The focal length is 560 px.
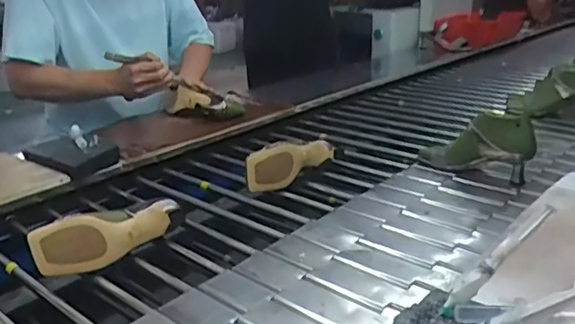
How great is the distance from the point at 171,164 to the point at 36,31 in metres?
0.56

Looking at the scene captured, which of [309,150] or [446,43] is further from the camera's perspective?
[446,43]

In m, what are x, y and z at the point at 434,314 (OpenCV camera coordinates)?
(0.142, 0.147, 0.539)

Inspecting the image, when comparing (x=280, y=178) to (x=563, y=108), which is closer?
(x=280, y=178)

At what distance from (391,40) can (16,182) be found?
190.0 centimetres

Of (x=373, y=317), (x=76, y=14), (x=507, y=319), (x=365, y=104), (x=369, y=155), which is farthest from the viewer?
(x=365, y=104)

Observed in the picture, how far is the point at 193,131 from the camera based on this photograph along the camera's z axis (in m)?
1.41

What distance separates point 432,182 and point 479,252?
27.1 cm

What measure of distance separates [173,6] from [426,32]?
135.1 centimetres

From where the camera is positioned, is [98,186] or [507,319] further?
[98,186]

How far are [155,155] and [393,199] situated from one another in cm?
49.2

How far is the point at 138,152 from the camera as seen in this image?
3.812ft

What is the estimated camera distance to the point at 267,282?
76.0cm

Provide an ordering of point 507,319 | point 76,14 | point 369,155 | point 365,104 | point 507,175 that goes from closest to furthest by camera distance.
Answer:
point 507,319, point 507,175, point 369,155, point 76,14, point 365,104

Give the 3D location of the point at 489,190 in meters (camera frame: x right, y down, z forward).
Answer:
(0.367, 0.051, 1.016)

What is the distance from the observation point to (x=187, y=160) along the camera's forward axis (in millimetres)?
1252

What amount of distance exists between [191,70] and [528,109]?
38.15 inches

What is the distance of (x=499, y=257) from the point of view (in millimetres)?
534

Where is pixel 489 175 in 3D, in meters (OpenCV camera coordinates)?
(0.384, 0.025, 1.066)

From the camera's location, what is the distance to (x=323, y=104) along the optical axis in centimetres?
165.9

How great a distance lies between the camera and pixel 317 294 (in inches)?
28.72

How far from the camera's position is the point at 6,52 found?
145.4 cm

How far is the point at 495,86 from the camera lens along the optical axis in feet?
6.40
